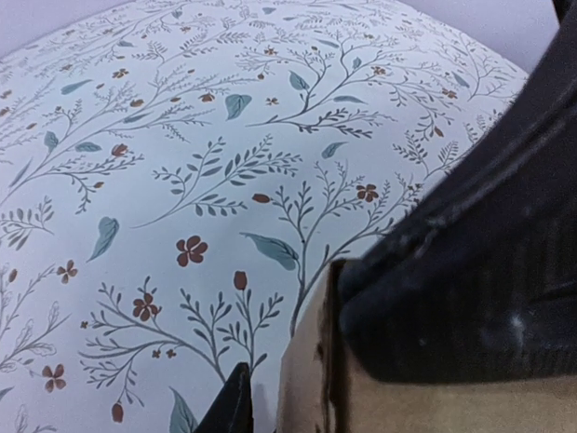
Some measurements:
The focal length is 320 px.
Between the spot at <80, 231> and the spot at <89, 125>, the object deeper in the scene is the spot at <89, 125>.
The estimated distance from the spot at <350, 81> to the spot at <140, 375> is 26.3cm.
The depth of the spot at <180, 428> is 10.3cm.
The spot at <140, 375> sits 11.3cm from the camera.
